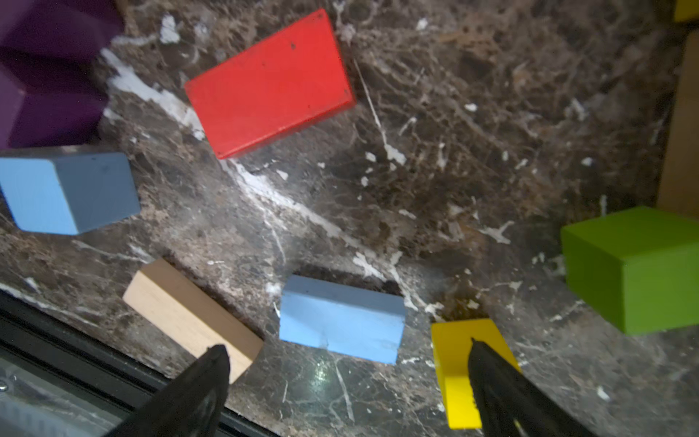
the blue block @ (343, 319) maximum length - 2.4 in
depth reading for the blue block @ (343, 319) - 4.6 in
